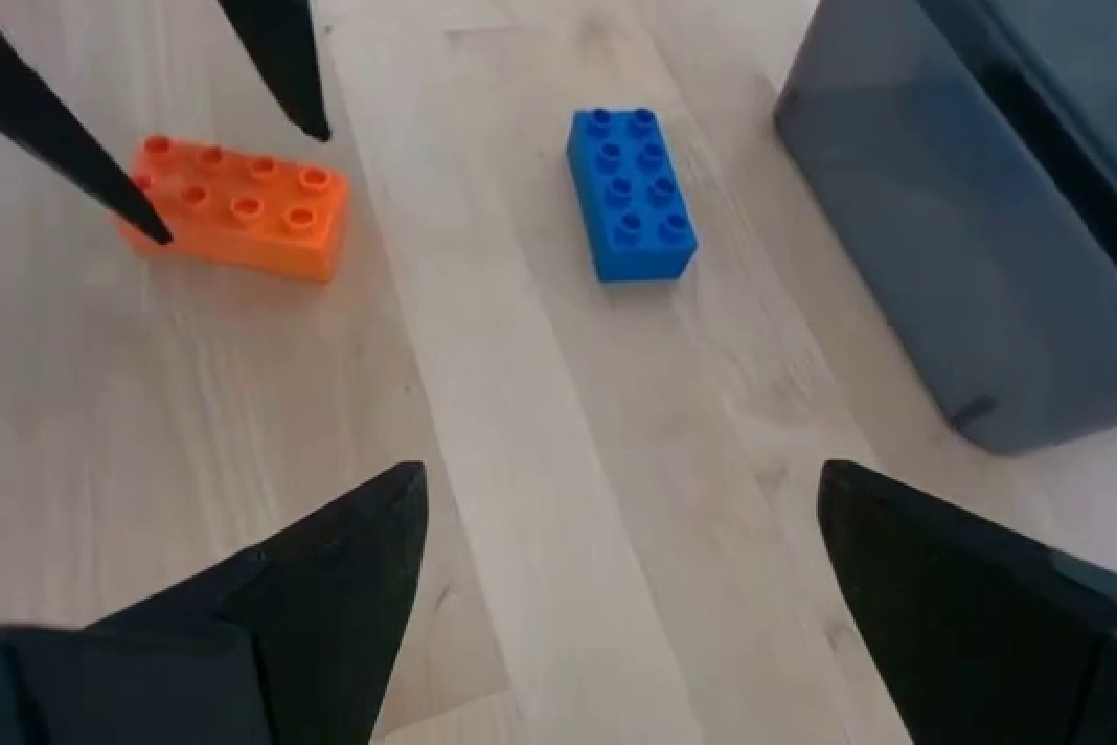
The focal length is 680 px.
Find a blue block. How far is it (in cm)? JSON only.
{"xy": [632, 210], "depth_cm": 23.4}
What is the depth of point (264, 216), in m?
0.20
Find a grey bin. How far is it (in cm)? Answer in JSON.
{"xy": [1005, 149], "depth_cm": 19.1}
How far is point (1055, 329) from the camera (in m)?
0.19
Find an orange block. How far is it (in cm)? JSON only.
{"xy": [252, 210], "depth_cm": 20.5}
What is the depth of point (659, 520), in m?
0.21
